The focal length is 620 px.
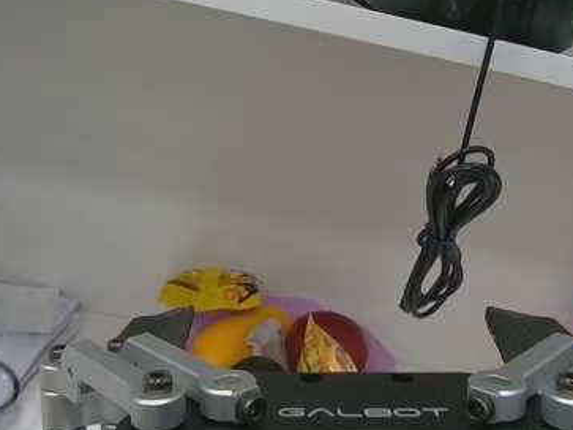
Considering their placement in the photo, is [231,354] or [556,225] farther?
[556,225]

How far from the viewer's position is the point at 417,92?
0.611 metres

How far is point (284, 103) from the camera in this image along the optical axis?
2.006 ft

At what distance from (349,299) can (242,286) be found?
15.2cm

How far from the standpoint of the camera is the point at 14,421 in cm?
48.6

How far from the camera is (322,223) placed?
649mm

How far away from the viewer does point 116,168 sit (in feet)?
2.062

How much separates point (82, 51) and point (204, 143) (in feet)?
0.477

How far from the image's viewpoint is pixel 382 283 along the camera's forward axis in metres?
0.670

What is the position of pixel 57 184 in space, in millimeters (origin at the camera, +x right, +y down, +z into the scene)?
(-231, -32, 632)

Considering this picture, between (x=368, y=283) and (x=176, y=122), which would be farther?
(x=368, y=283)

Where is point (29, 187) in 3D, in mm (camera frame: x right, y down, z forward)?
(-260, -29, 633)

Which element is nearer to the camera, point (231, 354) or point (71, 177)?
point (231, 354)

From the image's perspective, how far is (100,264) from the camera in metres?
0.658

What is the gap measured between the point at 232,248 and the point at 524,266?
1.037 feet

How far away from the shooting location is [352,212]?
25.44 inches

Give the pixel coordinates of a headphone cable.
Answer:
[445,222]

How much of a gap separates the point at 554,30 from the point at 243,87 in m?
0.310
